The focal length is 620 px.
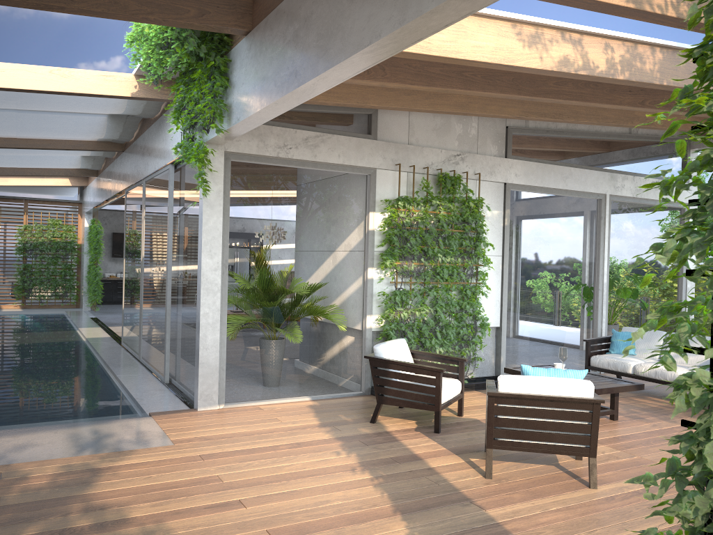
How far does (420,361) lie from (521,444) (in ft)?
6.95

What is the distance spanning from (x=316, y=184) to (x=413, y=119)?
1.54m

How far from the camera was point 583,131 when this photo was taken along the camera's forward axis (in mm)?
8866

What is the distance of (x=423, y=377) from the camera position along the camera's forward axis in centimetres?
573

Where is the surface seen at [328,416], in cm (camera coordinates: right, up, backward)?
(-27, -149, -616)

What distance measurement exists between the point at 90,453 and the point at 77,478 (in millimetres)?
603

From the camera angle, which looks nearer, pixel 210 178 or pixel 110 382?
pixel 210 178

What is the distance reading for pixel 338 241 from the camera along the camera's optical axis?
7042 mm

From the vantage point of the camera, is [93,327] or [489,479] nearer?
[489,479]

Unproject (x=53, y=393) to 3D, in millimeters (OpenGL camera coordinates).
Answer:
(-3546, -1478, -7222)

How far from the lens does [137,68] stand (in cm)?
688

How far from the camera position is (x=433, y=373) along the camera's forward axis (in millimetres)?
5682

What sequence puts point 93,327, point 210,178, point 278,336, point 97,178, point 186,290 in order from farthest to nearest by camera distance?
point 97,178
point 93,327
point 186,290
point 278,336
point 210,178

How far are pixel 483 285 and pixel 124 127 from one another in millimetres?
6055

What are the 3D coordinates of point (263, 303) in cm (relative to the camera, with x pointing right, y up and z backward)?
(-100, -38, -663)

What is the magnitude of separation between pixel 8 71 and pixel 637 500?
23.1ft

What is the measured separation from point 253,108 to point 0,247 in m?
21.0

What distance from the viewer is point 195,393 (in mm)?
6352

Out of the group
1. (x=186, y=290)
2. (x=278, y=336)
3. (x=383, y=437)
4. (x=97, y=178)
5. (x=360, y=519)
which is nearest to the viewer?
(x=360, y=519)

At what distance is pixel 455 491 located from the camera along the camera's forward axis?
423 centimetres

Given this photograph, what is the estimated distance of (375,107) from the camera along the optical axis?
6.69 m

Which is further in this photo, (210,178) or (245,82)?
(210,178)

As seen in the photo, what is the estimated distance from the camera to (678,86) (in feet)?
20.7
